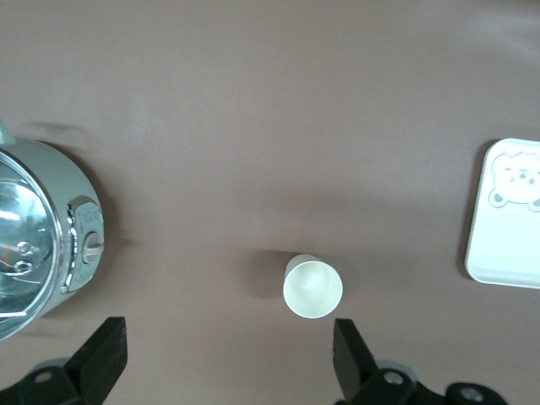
gripper has to go right for the cup? Format: JSON -> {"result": true}
Is the gripper going to be short of the cup even after moving 600 mm in the direction it points? Format: JSON -> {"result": false}
